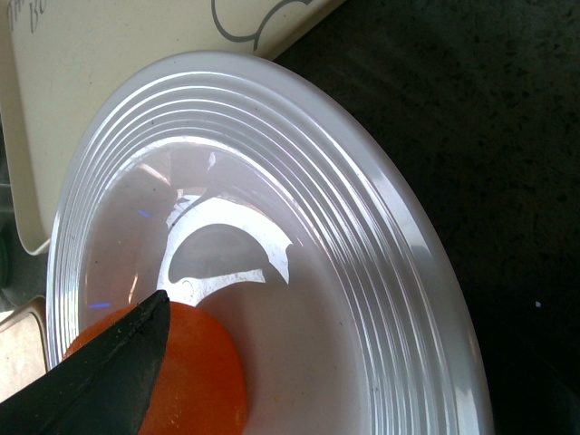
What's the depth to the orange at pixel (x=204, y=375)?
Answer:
~125 millimeters
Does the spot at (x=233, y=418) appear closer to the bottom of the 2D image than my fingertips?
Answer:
yes
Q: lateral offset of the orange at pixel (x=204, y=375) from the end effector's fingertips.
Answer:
left: 38 millimeters
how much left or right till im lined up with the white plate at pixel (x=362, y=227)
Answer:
right: 9 millimeters
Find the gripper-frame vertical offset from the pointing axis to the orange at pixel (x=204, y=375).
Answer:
down: 39 millimeters
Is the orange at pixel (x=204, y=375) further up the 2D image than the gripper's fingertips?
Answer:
no
